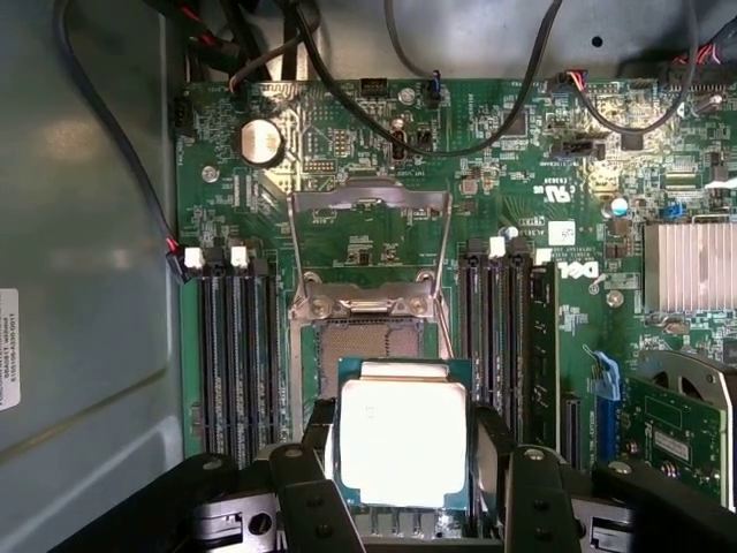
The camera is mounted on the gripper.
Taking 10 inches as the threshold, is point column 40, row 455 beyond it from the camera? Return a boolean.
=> False
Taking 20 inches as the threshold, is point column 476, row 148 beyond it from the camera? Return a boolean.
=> False
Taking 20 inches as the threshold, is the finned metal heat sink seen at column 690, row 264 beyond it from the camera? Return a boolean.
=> False
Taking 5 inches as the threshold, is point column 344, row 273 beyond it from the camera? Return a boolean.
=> True
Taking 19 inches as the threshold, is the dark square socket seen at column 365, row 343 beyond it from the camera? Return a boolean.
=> False
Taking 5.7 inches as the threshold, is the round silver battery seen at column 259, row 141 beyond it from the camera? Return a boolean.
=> True
